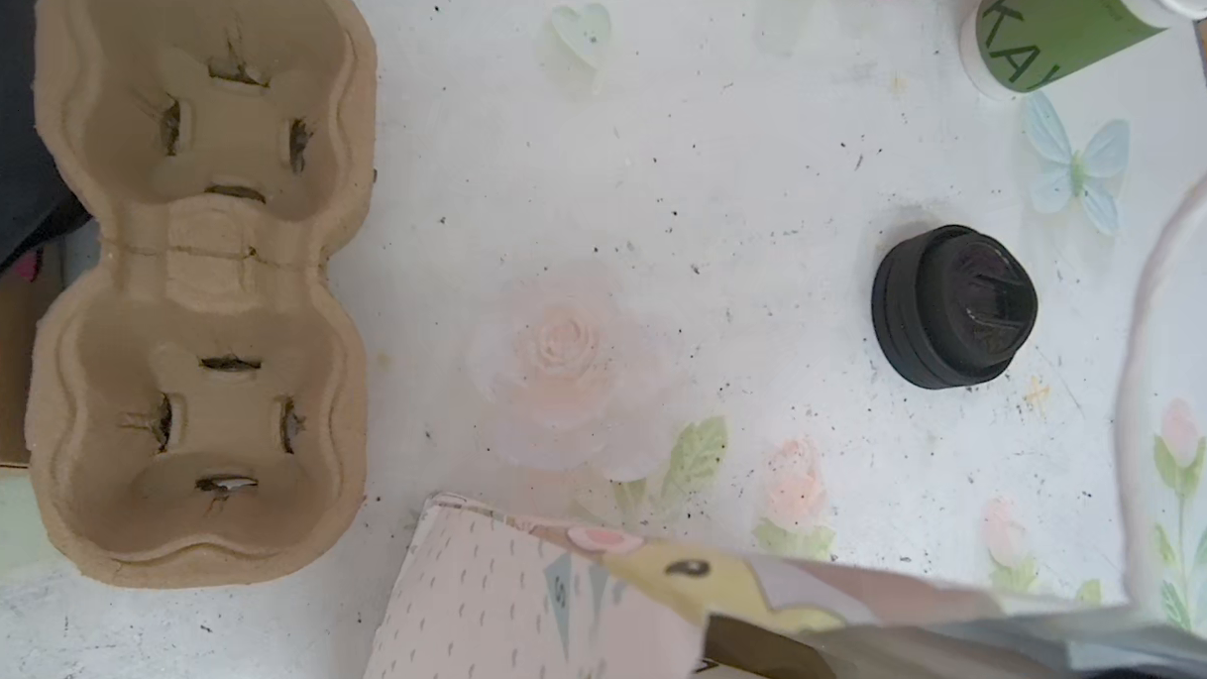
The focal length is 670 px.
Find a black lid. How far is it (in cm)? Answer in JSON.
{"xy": [954, 296], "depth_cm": 37.3}
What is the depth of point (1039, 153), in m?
0.458
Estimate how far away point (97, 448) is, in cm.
22.9
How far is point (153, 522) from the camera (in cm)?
23.9
